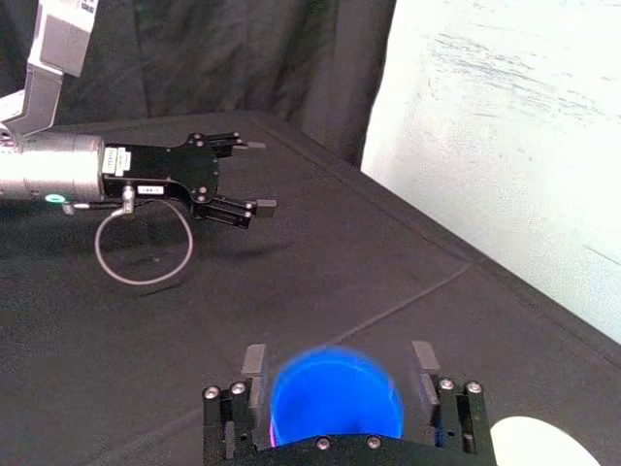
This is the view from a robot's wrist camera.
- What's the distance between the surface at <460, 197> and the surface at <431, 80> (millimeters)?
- Straight line: 253mm.
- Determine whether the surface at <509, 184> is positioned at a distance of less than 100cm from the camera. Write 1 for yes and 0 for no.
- 1
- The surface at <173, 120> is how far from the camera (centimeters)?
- Its depth is about 72.5cm.
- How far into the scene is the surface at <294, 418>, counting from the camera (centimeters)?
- Close to 20.6cm.
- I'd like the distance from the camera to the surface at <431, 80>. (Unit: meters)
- Depth: 0.795m.
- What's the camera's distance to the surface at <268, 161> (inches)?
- About 24.8in.
